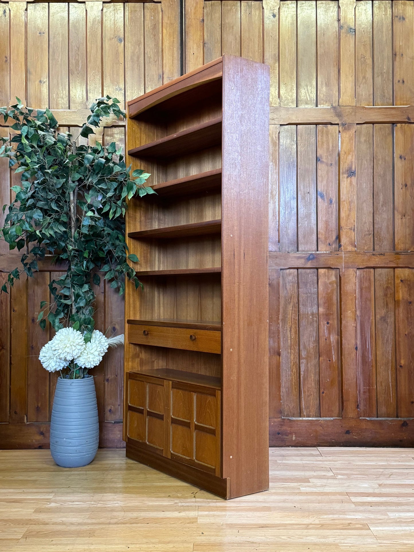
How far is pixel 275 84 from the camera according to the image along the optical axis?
3609 millimetres

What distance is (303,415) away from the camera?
3.55m

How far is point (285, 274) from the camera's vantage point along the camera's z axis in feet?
11.8

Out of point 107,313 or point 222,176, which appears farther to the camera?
point 107,313

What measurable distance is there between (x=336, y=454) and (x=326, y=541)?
4.16ft

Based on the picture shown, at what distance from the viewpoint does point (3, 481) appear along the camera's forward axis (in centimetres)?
287

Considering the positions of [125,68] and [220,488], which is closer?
[220,488]

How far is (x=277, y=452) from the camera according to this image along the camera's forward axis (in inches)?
134

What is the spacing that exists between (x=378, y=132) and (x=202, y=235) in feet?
5.19

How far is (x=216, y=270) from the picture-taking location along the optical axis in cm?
272

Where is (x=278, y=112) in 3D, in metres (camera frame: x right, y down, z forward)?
(0.55, -1.25, 3.59)

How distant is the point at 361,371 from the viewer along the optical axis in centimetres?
355

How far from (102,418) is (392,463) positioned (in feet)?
6.86

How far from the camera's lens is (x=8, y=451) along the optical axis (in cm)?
348

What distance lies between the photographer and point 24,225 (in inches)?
118

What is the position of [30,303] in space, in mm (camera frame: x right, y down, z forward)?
(-1350, 210, 3596)

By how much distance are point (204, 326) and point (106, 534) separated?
3.86 ft

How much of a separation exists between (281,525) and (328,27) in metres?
3.43

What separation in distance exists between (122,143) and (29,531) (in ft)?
8.64

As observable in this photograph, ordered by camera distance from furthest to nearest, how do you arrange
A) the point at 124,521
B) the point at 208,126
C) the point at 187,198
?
the point at 187,198 → the point at 208,126 → the point at 124,521

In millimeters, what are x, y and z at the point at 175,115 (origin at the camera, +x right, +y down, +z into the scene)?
(-231, -1191, 3477)

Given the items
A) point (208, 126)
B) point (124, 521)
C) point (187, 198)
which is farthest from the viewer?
point (187, 198)

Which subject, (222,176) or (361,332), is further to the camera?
(361,332)
